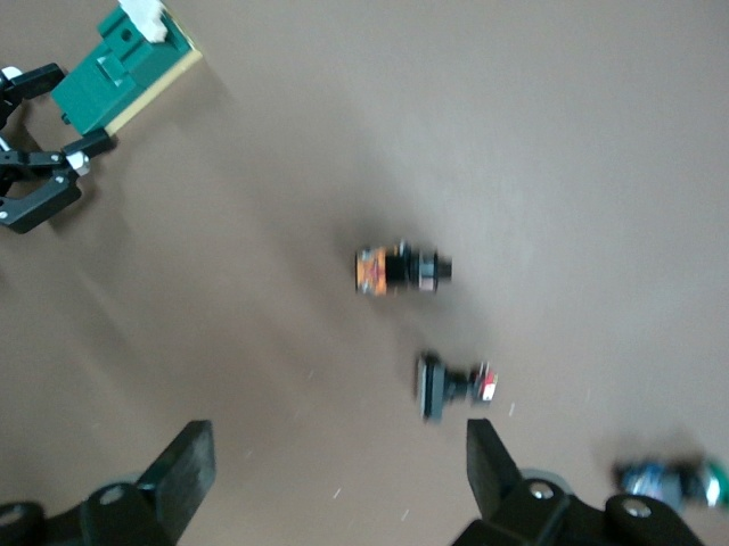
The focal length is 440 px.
Along the viewing axis, pixel (2, 362) lies beyond pixel (444, 183) by 0.074 m.
The range from the camera to the switch near (113, 68) is 0.350 m.
Of the two, pixel (451, 338) and pixel (89, 512), the one nearest the camera is pixel (89, 512).
